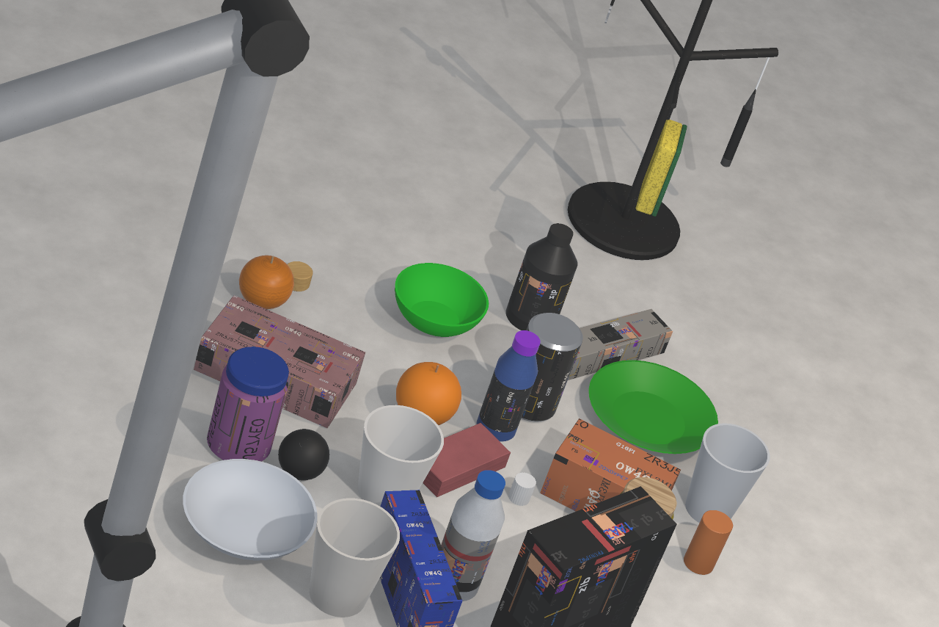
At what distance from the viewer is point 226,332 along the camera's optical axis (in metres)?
2.441

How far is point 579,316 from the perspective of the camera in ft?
8.921

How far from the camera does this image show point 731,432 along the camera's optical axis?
8.101 ft

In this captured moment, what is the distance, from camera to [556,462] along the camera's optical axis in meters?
2.413

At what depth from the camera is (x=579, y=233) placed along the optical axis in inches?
112.22

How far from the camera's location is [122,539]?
1956 millimetres

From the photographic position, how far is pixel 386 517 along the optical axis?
87.09 inches

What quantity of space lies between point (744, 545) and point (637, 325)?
13.48 inches

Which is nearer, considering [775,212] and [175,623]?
[175,623]

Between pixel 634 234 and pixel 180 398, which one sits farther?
pixel 634 234

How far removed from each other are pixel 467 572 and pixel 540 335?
0.337 m

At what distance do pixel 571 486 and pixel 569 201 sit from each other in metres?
0.582

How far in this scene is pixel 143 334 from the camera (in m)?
2.482

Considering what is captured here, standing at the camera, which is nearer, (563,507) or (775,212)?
(563,507)

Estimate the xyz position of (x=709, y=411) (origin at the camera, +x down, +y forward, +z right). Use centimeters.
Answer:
(12.0, 260.6, 29.3)

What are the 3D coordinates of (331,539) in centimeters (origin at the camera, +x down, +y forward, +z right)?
(23.7, 223.5, -14.4)

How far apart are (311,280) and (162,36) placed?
1.032m
